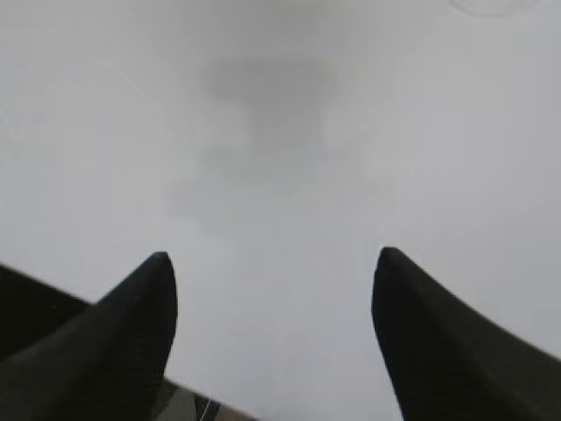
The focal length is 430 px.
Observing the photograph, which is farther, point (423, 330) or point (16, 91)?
point (16, 91)

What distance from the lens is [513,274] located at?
10.96 inches

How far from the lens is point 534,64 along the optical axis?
11.41 inches

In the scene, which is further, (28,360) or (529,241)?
(529,241)

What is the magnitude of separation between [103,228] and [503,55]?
28.3 centimetres

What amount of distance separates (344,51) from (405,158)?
0.081m

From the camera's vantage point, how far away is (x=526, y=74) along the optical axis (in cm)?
28.9

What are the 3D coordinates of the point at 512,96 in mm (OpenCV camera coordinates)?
(152, -65, 287)

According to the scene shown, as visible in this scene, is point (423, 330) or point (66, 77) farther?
point (66, 77)

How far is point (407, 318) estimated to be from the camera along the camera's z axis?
3.91 inches

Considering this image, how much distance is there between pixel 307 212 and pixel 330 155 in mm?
40

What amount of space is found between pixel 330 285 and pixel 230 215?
0.254 ft

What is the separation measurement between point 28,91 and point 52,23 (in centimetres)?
4.6

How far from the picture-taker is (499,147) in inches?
11.19

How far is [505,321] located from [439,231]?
0.229 ft

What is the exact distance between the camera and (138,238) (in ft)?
0.883

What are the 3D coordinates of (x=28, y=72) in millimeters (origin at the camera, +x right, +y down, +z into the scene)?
(-160, -77, 273)

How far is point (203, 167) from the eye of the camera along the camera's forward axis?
0.274 m

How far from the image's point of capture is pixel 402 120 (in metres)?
0.282

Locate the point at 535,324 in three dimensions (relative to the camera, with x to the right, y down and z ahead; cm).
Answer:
(16.1, 8.3, 27.6)

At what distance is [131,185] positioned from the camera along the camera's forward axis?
10.68 inches
